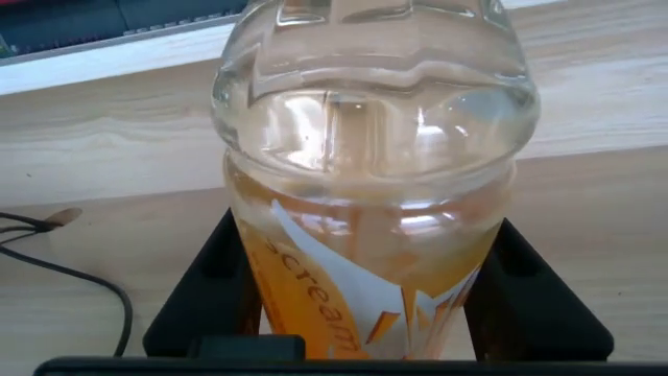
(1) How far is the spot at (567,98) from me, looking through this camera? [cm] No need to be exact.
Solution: 33 centimetres or so.
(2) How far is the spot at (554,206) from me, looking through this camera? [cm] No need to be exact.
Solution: 30 centimetres or so.
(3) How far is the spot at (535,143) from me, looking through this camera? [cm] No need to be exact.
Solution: 36 centimetres or so.
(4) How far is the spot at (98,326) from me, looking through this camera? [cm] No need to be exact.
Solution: 27 centimetres or so.
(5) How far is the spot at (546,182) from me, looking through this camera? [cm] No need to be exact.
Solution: 33 centimetres or so.
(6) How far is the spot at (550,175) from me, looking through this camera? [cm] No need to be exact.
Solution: 34 centimetres or so.
